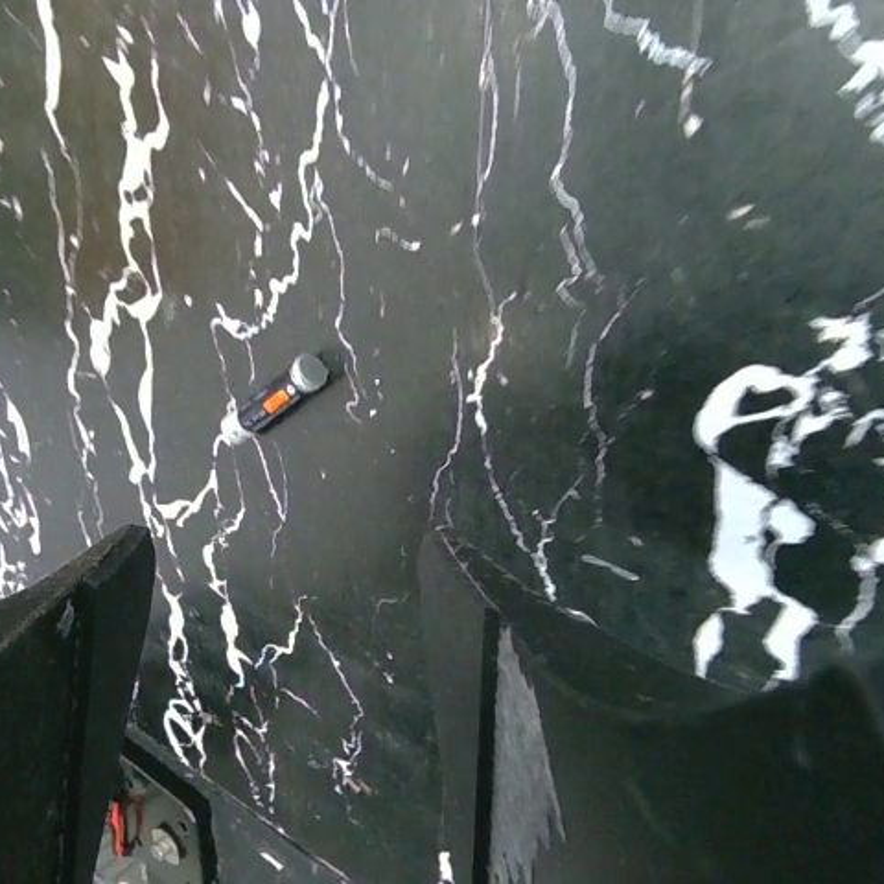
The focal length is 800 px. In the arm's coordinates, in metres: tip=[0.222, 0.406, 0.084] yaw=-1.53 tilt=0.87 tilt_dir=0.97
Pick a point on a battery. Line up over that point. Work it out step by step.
Battery: at (291, 387)
Going straight down, the gripper lands at: (479, 443)
Error right in the picture ≈ -0.053 m
Error up in the picture ≈ 0.005 m
Picture right, in the arm's axes = (cos(yaw), sin(yaw)) = (cos(-1.53), sin(-1.53)) = (0.041, -0.999)
Picture up, in the arm's axes = (-sin(yaw), cos(yaw)) = (0.999, 0.041)
Move = error right × picture right + error up × picture up = -0.053 × (0.041, -0.999) + 0.005 × (0.999, 0.041) = (0.003, 0.053) m
New position = tip + move = (0.222, 0.406) + (0.003, 0.053) = (0.225, 0.459) m
Distance to move = √(0.003² + 0.053²) = 0.053 m
Lined up to begin with (within 0.02 m)? 0.053 ≥ 0.02, so no
